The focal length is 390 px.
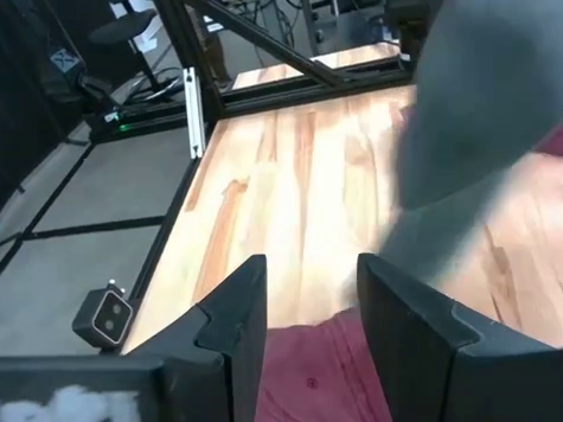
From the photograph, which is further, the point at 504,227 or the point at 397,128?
the point at 397,128

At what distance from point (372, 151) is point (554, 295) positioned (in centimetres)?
27.6

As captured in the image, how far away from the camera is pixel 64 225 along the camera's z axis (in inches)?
83.64

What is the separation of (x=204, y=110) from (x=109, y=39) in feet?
7.851

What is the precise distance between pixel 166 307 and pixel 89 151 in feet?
8.932

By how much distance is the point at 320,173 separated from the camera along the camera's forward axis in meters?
0.522

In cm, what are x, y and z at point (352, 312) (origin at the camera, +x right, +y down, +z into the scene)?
(5.9, 8.3, 31.8)

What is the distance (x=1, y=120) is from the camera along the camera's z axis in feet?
8.537

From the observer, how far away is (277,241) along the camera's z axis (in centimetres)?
45.4

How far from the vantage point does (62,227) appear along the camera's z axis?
6.961 feet

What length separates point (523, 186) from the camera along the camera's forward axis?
411mm

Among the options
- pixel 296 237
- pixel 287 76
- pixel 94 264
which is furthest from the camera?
pixel 94 264

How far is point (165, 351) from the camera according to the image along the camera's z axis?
5.9 cm

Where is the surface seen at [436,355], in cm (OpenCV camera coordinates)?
(2.6, 2.4, 6.3)

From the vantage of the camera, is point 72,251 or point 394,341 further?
point 72,251

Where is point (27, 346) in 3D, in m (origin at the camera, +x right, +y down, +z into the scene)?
(-1.019, 0.545, 1.542)

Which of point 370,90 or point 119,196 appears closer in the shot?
point 370,90

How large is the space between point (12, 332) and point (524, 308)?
1.918 meters

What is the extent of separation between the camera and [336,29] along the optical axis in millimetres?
2756

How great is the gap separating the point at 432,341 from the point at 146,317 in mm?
410

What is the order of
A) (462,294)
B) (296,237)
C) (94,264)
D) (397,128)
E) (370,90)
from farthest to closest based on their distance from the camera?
(94,264) > (370,90) > (397,128) > (296,237) > (462,294)

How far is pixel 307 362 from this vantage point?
30.5 cm

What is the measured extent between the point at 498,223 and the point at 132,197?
6.727 feet
